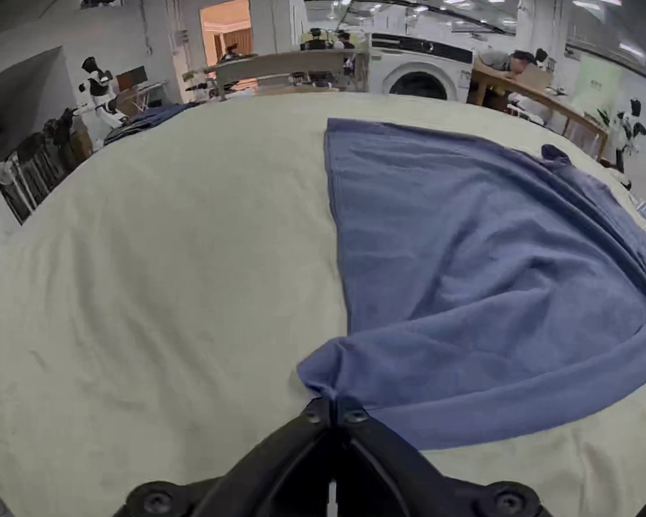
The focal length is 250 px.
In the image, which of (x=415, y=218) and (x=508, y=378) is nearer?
(x=508, y=378)

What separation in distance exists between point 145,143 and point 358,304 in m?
0.649

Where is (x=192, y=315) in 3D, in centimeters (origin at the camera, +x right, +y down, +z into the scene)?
(-8.8, 3.6, 15.2)

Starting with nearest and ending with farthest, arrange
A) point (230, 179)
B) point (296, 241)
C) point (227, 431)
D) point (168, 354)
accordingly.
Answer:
point (227, 431) → point (168, 354) → point (296, 241) → point (230, 179)

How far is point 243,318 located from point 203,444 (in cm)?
8.0

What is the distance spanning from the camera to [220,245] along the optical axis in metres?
0.196

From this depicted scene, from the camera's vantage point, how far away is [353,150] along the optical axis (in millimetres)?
312

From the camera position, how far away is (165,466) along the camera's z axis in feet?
0.281

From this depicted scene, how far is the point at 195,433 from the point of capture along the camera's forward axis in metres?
0.101

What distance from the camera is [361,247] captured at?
0.619 feet

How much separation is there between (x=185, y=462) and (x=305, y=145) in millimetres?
372

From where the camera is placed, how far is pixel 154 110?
2.374ft

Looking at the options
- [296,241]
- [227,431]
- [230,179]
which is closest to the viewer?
[227,431]

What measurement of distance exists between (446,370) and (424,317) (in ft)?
0.126

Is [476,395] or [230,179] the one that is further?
[230,179]

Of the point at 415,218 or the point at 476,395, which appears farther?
the point at 415,218

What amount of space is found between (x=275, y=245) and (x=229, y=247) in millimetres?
38

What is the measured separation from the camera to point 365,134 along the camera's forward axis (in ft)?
1.167

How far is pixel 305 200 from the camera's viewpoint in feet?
0.771

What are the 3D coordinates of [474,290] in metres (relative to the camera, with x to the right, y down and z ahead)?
(0.119, 0.022, 0.173)

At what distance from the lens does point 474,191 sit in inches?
9.51

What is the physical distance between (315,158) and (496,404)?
0.315m

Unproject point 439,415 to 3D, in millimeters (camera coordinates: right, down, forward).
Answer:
(72, 95, 123)
